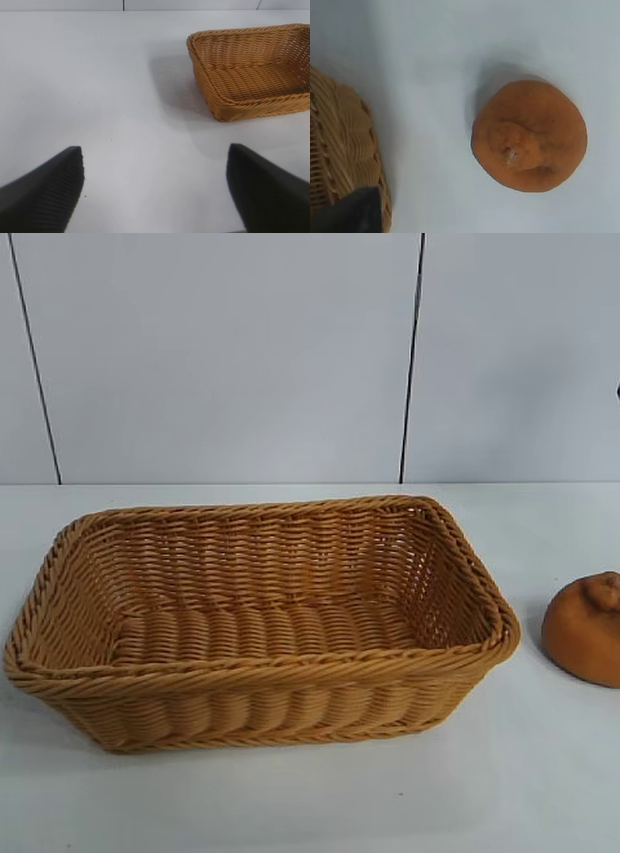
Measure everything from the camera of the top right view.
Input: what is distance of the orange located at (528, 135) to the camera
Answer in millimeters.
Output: Looks like 258mm.
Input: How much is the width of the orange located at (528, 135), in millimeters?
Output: I'd estimate 80mm.
